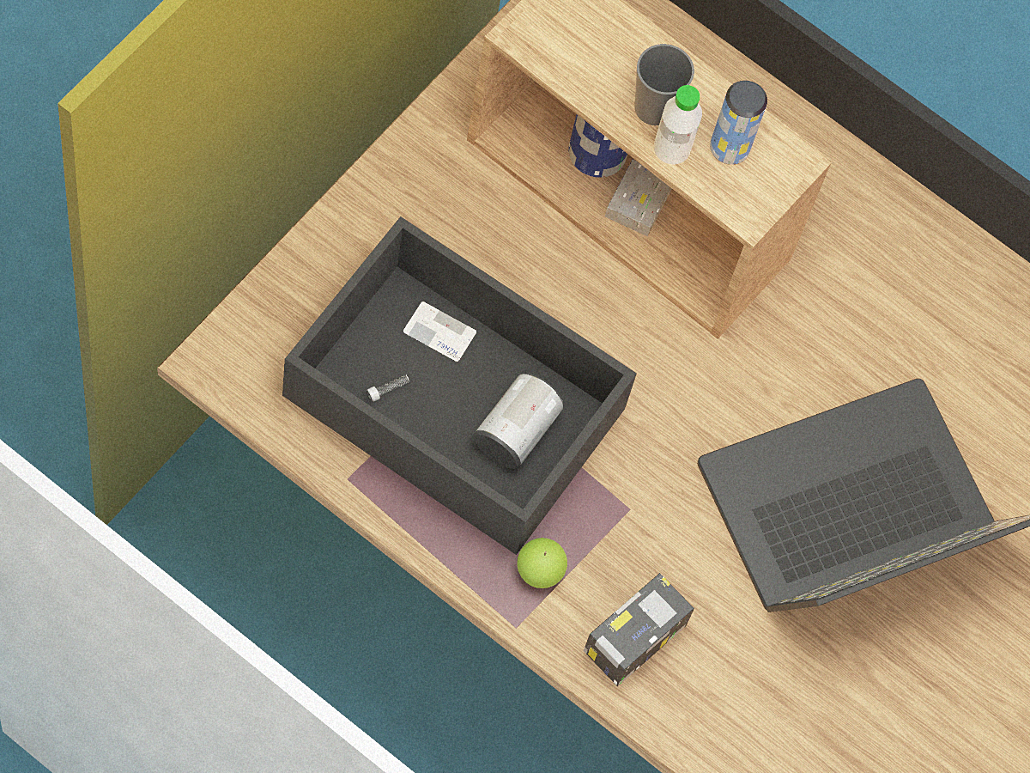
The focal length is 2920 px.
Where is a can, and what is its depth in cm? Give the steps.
Position in the image: (518, 421)
Endpoints: (490, 458), (547, 383)
Size in the image = sqrt((547 - 490)^2 + (458 - 383)^2) = 94 px
True size: about 12.6 cm
Distance = focal length * true size / size in the image = 2920 * 12.6 / 94 = 391.4 cm
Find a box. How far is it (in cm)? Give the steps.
Position in the image: (638, 199)
Endpoints: (618, 187), (661, 209)
Size in the image = sqrt((661 - 618)^2 + (209 - 187)^2) = 48 px
True size: about 6.6 cm
Distance = focal length * true size / size in the image = 2920 * 6.6 / 48 = 401.5 cm
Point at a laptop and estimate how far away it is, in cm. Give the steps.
Position in the image: (849, 498)
Endpoints: (733, 540), (960, 455)
Size in the image = sqrt((960 - 733)^2 + (540 - 455)^2) = 242 px
True size: about 34.1 cm
Distance = focal length * true size / size in the image = 2920 * 34.1 / 242 = 411.5 cm
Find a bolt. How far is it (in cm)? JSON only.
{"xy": [385, 388], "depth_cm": 388.8}
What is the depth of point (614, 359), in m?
3.82
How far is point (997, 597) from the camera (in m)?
3.87
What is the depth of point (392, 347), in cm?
392.8
